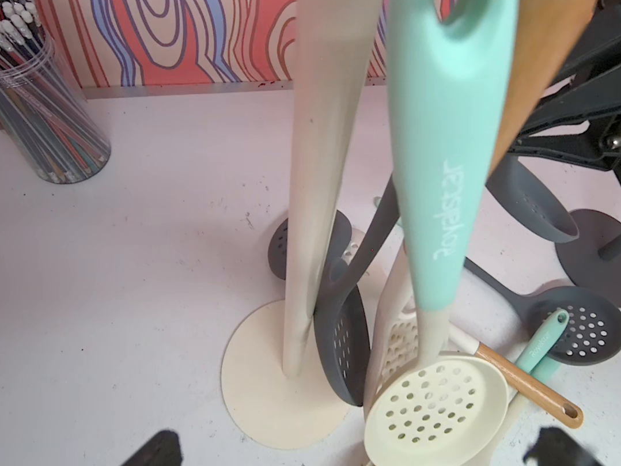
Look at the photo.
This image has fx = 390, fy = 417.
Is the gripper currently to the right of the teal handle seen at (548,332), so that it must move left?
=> No
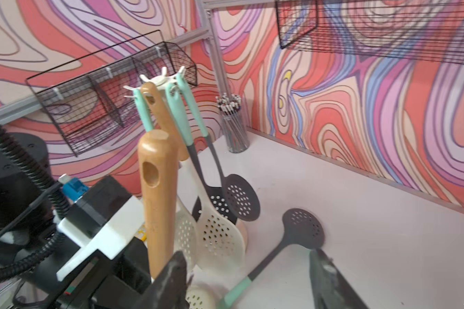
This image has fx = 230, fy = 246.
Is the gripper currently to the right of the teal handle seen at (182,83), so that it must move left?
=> Yes
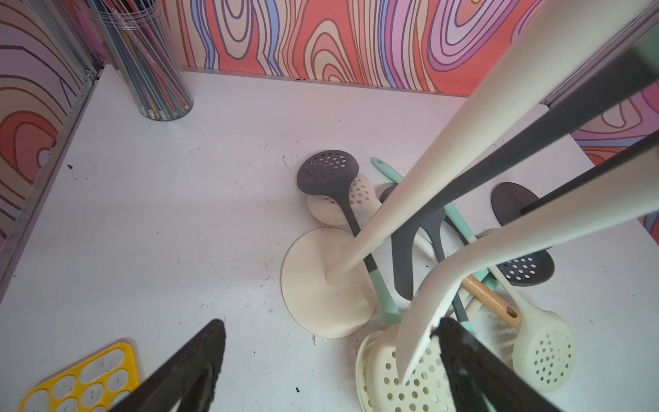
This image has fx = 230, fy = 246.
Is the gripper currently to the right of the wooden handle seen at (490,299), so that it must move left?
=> No
